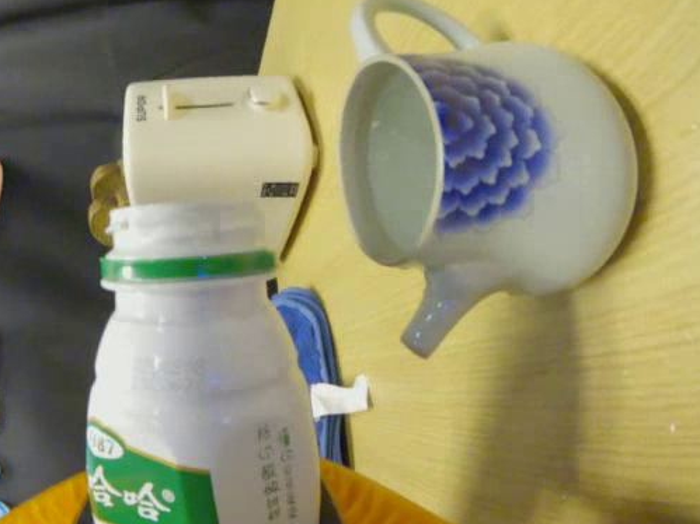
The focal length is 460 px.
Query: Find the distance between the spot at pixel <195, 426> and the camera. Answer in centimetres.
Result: 7.8 centimetres
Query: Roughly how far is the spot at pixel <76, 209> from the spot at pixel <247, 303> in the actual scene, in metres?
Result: 0.546 metres
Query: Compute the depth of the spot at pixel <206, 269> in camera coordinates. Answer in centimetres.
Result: 8.4 centimetres
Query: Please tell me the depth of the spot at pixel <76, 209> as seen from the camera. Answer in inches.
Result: 20.2 inches
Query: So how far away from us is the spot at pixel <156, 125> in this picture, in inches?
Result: 13.1 inches
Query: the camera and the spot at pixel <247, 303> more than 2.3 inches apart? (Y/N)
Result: Y
